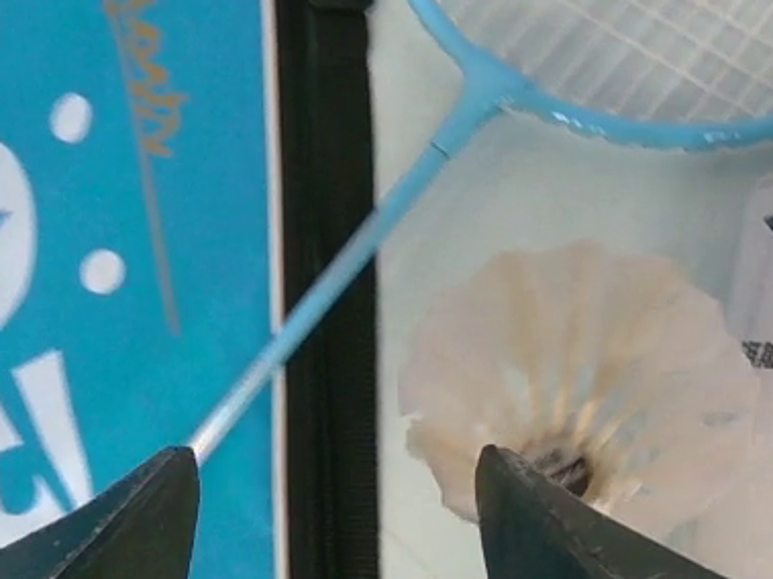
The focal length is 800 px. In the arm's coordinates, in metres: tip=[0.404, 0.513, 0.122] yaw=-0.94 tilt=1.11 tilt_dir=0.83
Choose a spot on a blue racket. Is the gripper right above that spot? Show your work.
Blue racket: at (661, 13)
Going straight down, the gripper lands at: (453, 483)
Offset right in the image ≈ 0.066 m
Offset up in the image ≈ 0.128 m
Image right, in the arm's axes = (cos(yaw), sin(yaw)) = (cos(-0.94), sin(-0.94)) = (0.590, -0.808)
Image up, in the arm's axes = (-sin(yaw), cos(yaw)) = (0.808, 0.590)
Move = offset right × image right + offset up × image up = 0.066 × (0.590, -0.808) + 0.128 × (0.808, 0.590) = (0.142, 0.022) m
New position = tip + move = (0.404, 0.513) + (0.142, 0.022) = (0.546, 0.535) m
Length of the move = √(0.142² + 0.022²) = 0.144 m
Lined up (within 0.02 m)? 0.144 ≥ 0.02, so no
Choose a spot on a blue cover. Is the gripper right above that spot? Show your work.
Blue cover: at (35, 54)
Going straight down, the gripper lands at: (453, 483)
Offset right in the image ≈ -0.153 m
Offset up in the image ≈ 0.165 m
Image right, in the arm's axes = (cos(yaw), sin(yaw)) = (cos(-0.94), sin(-0.94)) = (0.590, -0.808)
Image up, in the arm's axes = (-sin(yaw), cos(yaw)) = (0.808, 0.590)
Move = offset right × image right + offset up × image up = -0.153 × (0.590, -0.808) + 0.165 × (0.808, 0.590) = (0.043, 0.221) m
New position = tip + move = (0.404, 0.513) + (0.043, 0.221) = (0.447, 0.734) m
Length of the move = √(0.043² + 0.221²) = 0.225 m
Lined up (within 0.02 m)? 0.225 ≥ 0.02, so no
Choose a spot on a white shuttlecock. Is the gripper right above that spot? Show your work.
White shuttlecock: at (584, 359)
Going straight down, the gripper lands at: (453, 483)
Offset right in the image ≈ 0.042 m
Offset up in the image ≈ 0.022 m
Image right, in the arm's axes = (cos(yaw), sin(yaw)) = (cos(-0.94), sin(-0.94)) = (0.590, -0.808)
Image up, in the arm's axes = (-sin(yaw), cos(yaw)) = (0.808, 0.590)
Move = offset right × image right + offset up × image up = 0.042 × (0.590, -0.808) + 0.022 × (0.808, 0.590) = (0.043, -0.021) m
New position = tip + move = (0.404, 0.513) + (0.043, -0.021) = (0.447, 0.492) m
Length of the move = √(0.043² + (-0.021)²) = 0.048 m
Lined up (within 0.02 m)? 0.048 ≥ 0.02, so no
